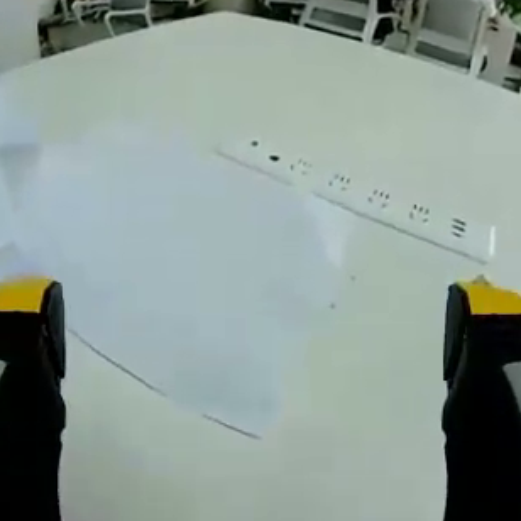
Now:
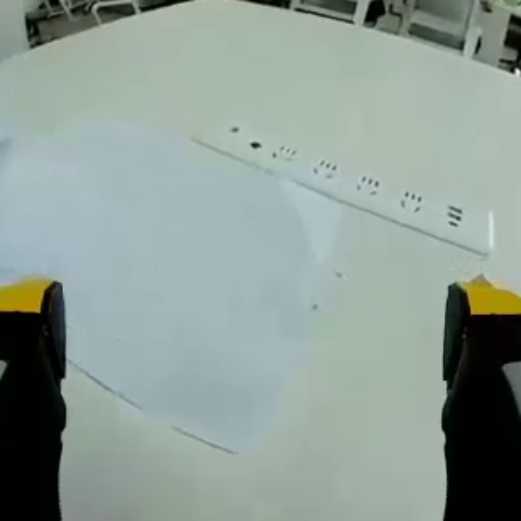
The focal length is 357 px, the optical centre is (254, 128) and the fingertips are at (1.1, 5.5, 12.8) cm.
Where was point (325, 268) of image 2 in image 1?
[336, 272]
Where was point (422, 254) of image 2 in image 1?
[427, 262]
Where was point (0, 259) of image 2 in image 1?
[27, 258]
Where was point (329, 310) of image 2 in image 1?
[341, 311]
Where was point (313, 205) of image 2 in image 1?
[328, 215]
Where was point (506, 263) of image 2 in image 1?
[507, 270]
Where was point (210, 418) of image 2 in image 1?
[230, 405]
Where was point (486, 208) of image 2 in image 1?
[489, 222]
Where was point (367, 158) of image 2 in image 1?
[378, 170]
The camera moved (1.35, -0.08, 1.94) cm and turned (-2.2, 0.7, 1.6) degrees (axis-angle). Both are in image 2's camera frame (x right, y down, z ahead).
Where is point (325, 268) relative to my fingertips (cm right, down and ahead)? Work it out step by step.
Match in image 1: (336, 272)
Lens distortion: too large to triangulate
Estimated depth ≈ 22.9 cm
Right of the camera ≈ 4.9 cm
Down from the camera ≈ 9.6 cm
From the fingertips = (right, down, depth) - fingertips = (4.9, 9.6, 22.9) - (1.1, 5.5, 12.8) = (3.8, 4.1, 10.1) cm
Between the fingers? no
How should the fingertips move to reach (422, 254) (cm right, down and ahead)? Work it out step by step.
Match in image 1: (427, 262)
Lens distortion: too large to triangulate
Estimated depth ≈ 23.7 cm
Right of the camera ≈ 12.7 cm
Down from the camera ≈ 9.6 cm
From the fingertips = (right, down, depth) - fingertips = (12.7, 9.6, 23.7) - (1.1, 5.5, 12.8) = (11.6, 4.1, 10.9) cm
Between the fingers? no
